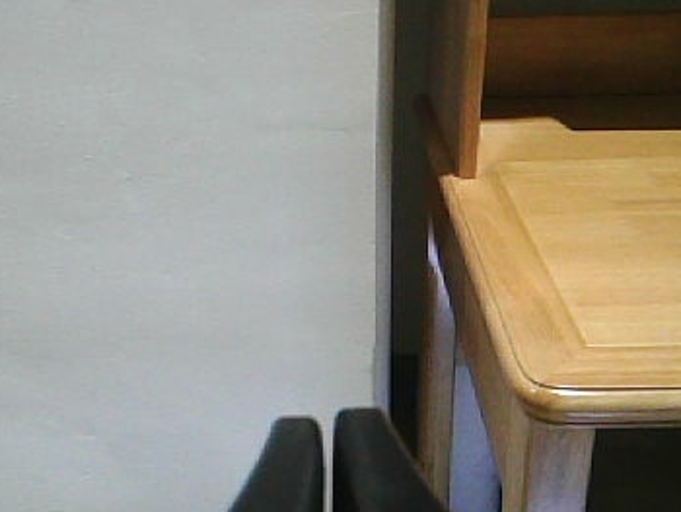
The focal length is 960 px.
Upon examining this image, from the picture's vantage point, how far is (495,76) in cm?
95.5

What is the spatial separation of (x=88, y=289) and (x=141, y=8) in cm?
24.2

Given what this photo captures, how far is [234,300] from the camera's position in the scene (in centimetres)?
81.4

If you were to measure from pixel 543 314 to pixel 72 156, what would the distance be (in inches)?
15.38

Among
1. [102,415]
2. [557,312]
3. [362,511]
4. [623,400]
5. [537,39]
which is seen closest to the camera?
[362,511]

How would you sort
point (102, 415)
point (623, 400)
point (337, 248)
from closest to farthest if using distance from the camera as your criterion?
1. point (623, 400)
2. point (337, 248)
3. point (102, 415)

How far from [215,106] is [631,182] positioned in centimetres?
33.1

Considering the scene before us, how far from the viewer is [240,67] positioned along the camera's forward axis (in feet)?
2.377

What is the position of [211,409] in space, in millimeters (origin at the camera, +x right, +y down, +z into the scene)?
(-116, 138, 863)

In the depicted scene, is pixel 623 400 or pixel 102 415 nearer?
pixel 623 400

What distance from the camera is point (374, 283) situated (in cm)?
81.1

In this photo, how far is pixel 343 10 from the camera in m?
0.707

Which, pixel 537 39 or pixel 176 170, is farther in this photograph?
pixel 537 39

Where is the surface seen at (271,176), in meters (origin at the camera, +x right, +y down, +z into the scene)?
(-0.055, -0.064, 0.765)

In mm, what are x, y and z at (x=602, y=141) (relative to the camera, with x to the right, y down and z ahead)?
(228, -100, 845)

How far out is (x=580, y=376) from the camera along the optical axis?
1.708 feet

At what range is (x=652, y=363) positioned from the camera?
1.745ft

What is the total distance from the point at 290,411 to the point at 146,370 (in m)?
0.133

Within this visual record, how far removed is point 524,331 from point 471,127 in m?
0.244

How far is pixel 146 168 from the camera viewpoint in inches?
29.87

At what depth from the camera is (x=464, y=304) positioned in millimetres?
679

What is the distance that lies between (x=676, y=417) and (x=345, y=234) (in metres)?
0.343

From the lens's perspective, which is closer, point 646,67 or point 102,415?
point 102,415
